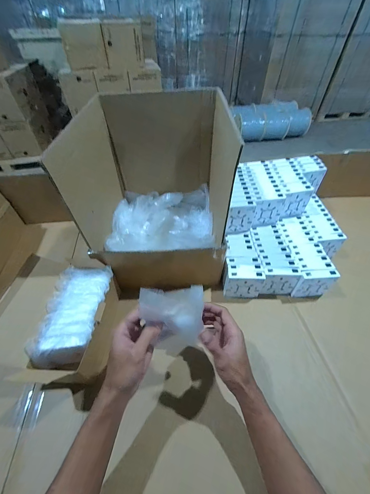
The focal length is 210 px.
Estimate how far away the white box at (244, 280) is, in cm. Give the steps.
Endpoints: (223, 277), (265, 277)
Physical size ≈ 10.8 cm
Size in pixels = 265 − 223 = 42 px
Distance from the camera = focal length × physical size ÷ size in pixels = 210 × 10.8 ÷ 42 = 54.0 cm
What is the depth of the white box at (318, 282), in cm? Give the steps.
Endpoints: (290, 296), (339, 274)
Physical size ≈ 13.2 cm
Size in pixels = √((339 − 290)² + (296 − 274)²) = 54 px
Distance from the camera = focal length × physical size ÷ size in pixels = 210 × 13.2 ÷ 54 = 51.3 cm
